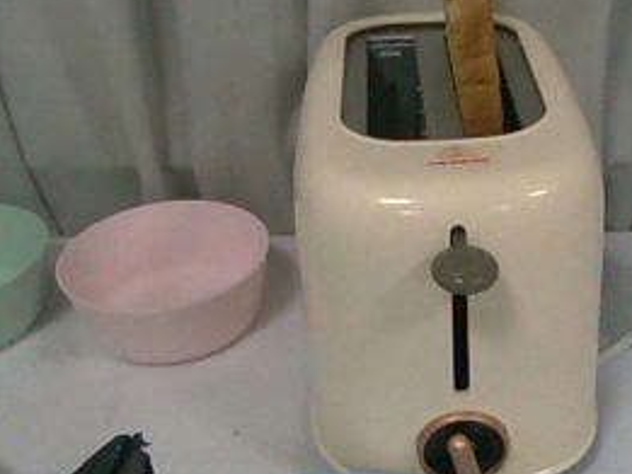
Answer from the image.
Operator: From this vantage point, how far off is the cream toaster? Tell me briefly.
Robot: Around 36 centimetres.
Operator: How wide does the hand have to open to take the pink bowl? Tell me briefly.
Robot: Something like 11 centimetres.
Operator: How far from the camera would you say the pink bowl is? Tell me briefly.
Robot: Close to 59 centimetres.
